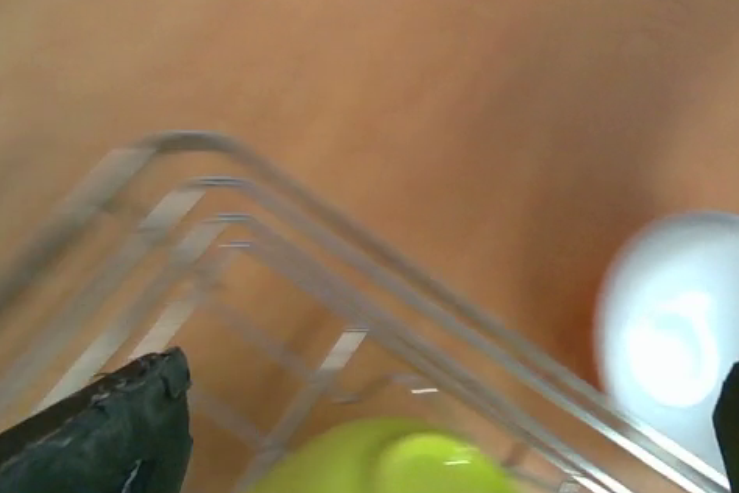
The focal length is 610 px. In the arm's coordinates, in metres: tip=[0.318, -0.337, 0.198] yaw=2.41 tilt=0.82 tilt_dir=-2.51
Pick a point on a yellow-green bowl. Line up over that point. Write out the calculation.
Yellow-green bowl: pixel (381, 484)
Going straight down, the gripper lands at: (364, 392)
Offset right in the picture ~ -0.002 m
Offset up in the picture ~ -0.023 m
Picture right, in the arm's axes = (cos(yaw), sin(yaw)) = (cos(2.41), sin(2.41)) = (-0.744, 0.668)
Picture up, in the arm's axes = (-sin(yaw), cos(yaw)) = (-0.668, -0.744)
Move = offset right * picture right + offset up * picture up = -0.002 * (-0.744, 0.668) + (-0.023) * (-0.668, -0.744) = (0.017, 0.016) m
New position = tip + move = (0.318, -0.337) + (0.017, 0.016) = (0.335, -0.321) m
Distance to move = sqrt(0.017**2 + 0.016**2) = 0.023 m
Lined up before moving (within 0.02 m)? 0.023 >= 0.02, so no
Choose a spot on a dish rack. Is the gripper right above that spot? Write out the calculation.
Dish rack: pixel (166, 250)
Going straight down, the gripper lands at: (364, 392)
Offset right in the picture ~ -0.092 m
Offset up in the picture ~ 0.059 m
Picture right, in the arm's axes = (cos(yaw), sin(yaw)) = (cos(2.41), sin(2.41)) = (-0.744, 0.668)
Picture up, in the arm's axes = (-sin(yaw), cos(yaw)) = (-0.668, -0.744)
Move = offset right * picture right + offset up * picture up = -0.092 * (-0.744, 0.668) + 0.059 * (-0.668, -0.744) = (0.029, -0.105) m
New position = tip + move = (0.318, -0.337) + (0.029, -0.105) = (0.347, -0.442) m
Distance to move = sqrt(0.029**2 + (-0.105)**2) = 0.109 m
Lined up (within 0.02 m)? 0.109 >= 0.02, so no
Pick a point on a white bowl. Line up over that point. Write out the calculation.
White bowl: pixel (707, 292)
Going straight down, the gripper lands at: (364, 392)
Offset right in the picture ~ 0.165 m
Offset up in the picture ~ 0.048 m
Picture right, in the arm's axes = (cos(yaw), sin(yaw)) = (cos(2.41), sin(2.41)) = (-0.744, 0.668)
Picture up, in the arm's axes = (-sin(yaw), cos(yaw)) = (-0.668, -0.744)
Move = offset right * picture right + offset up * picture up = 0.165 * (-0.744, 0.668) + 0.048 * (-0.668, -0.744) = (-0.155, 0.075) m
New position = tip + move = (0.318, -0.337) + (-0.155, 0.075) = (0.163, -0.262) m
Distance to move = sqrt((-0.155)**2 + 0.075**2) = 0.172 m
Lined up before moving (within 0.02 m)? 0.172 >= 0.02, so no
